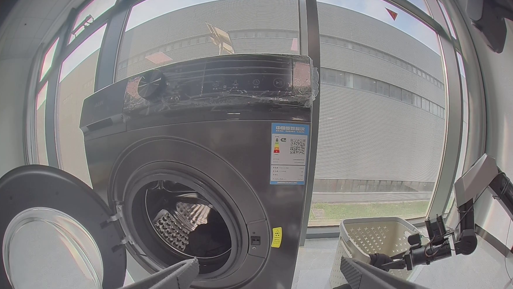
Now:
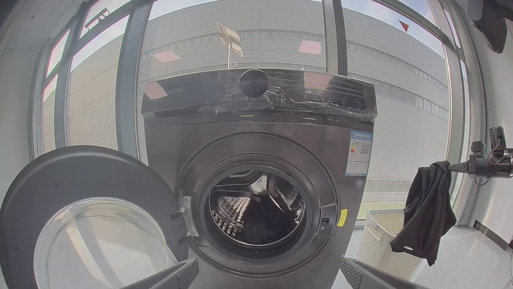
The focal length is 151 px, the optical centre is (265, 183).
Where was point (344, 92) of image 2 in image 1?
[257, 72]
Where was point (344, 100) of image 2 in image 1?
[257, 82]
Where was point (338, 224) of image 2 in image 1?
[273, 245]
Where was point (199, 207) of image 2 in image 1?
[128, 216]
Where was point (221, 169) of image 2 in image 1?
[137, 179]
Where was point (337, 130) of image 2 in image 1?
[251, 125]
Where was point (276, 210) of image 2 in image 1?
hidden
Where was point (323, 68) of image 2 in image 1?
hidden
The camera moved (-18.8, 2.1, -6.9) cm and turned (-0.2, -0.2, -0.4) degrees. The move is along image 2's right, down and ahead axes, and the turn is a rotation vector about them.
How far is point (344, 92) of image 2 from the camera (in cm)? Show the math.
In image 1: (257, 72)
Lens distortion: too large to triangulate
Depth ≈ 28.6 cm
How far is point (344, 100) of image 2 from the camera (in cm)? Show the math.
In image 1: (257, 82)
Lens distortion: too large to triangulate
Depth ≈ 28.9 cm
